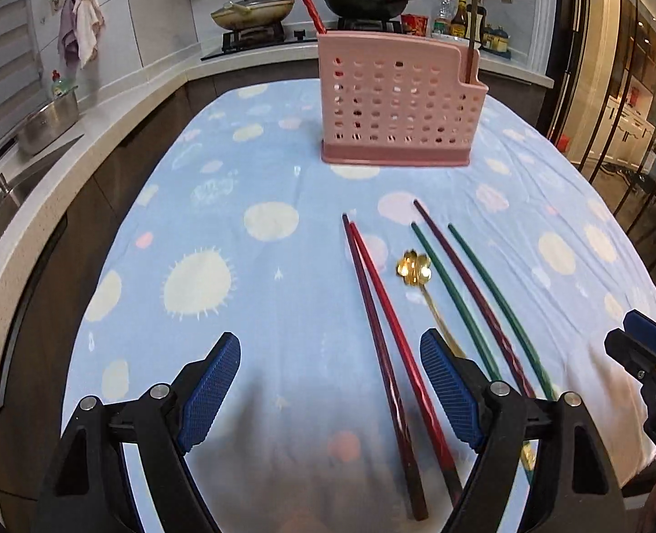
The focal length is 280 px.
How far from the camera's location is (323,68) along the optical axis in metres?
0.217

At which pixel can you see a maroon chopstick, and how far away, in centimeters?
(468, 279), 19.7 centimeters

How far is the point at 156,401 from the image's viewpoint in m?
0.066

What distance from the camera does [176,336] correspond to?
0.582ft

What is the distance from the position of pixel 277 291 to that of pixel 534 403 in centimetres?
17.3

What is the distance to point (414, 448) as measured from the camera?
13.1 centimetres

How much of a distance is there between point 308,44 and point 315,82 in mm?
328

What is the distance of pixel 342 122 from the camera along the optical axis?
0.263 m

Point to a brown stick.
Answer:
(472,29)

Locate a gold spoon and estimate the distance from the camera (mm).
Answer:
(413, 267), 198 mm

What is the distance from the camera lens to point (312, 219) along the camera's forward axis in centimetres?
24.4

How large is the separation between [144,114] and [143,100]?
1.31 inches

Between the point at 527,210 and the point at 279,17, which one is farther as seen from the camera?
the point at 279,17

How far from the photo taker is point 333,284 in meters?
0.202

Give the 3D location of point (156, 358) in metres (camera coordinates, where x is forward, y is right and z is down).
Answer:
(0.166, -0.123, 0.067)

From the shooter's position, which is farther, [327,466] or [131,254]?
[131,254]

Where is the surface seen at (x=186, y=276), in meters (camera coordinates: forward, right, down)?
(0.209, -0.117, 0.009)

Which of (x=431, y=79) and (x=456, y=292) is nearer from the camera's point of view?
(x=456, y=292)

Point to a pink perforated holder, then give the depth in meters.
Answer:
(395, 102), 0.241 meters

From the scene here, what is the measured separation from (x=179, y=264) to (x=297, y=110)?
0.322m

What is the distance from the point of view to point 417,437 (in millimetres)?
135
